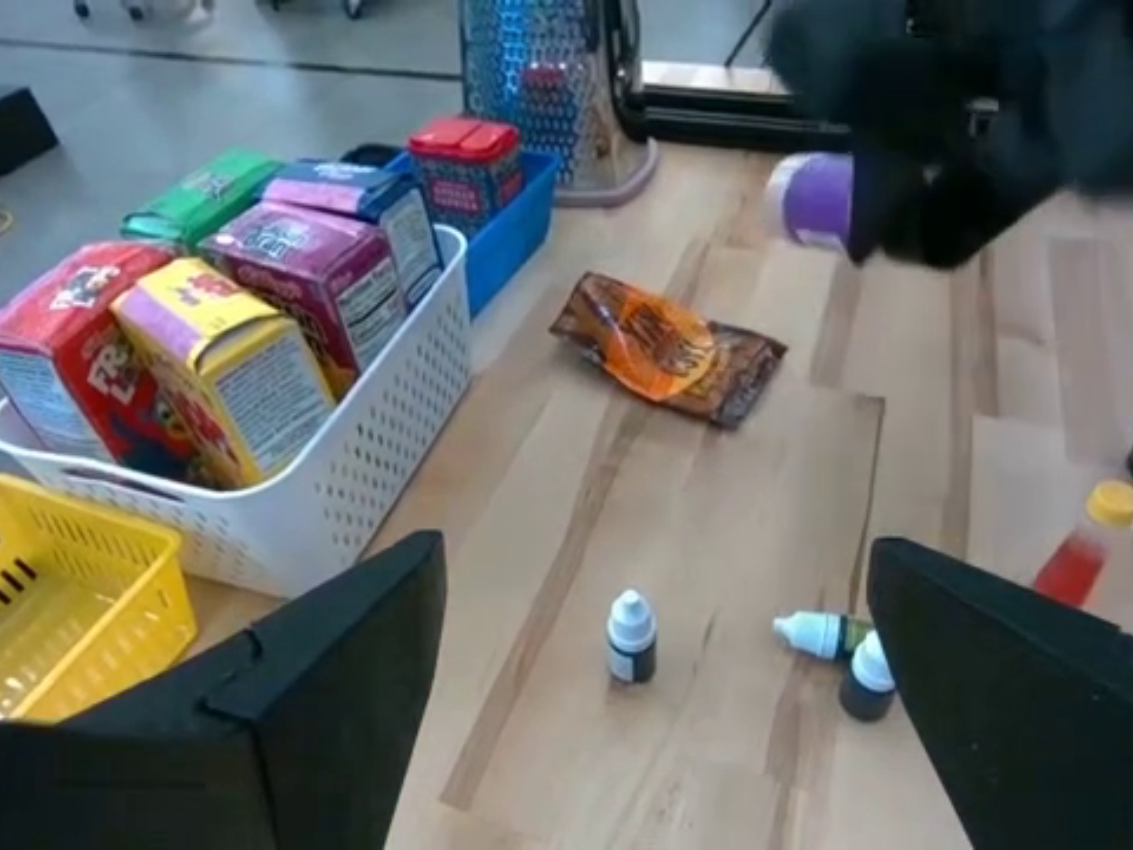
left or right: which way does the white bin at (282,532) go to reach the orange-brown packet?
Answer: right
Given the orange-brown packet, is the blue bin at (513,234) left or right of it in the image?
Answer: left
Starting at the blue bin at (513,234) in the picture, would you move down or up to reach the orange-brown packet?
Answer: down
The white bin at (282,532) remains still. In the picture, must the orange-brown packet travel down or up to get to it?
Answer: down
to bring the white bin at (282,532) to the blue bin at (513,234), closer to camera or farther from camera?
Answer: farther
